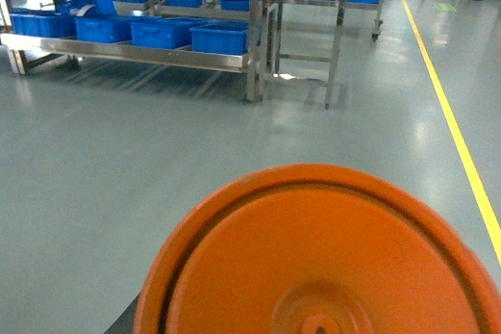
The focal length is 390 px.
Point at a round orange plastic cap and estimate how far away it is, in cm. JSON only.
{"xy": [320, 279], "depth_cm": 7.7}
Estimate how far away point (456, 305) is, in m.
0.071
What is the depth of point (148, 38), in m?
2.609
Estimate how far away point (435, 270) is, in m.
0.074
